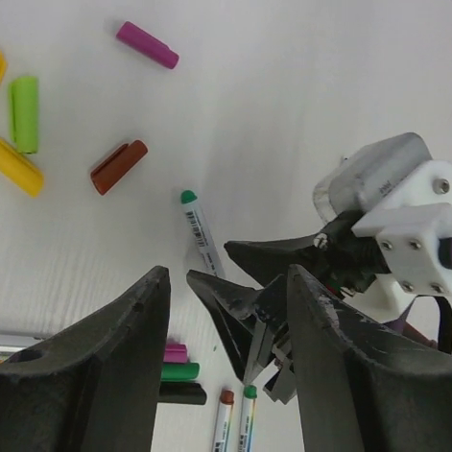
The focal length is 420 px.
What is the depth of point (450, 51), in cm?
47.8
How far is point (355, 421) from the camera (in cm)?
6.5
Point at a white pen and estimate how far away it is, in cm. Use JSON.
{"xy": [194, 212], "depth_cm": 28.8}
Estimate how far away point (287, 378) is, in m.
0.199
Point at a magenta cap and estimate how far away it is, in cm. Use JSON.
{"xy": [131, 35], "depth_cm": 25.6}
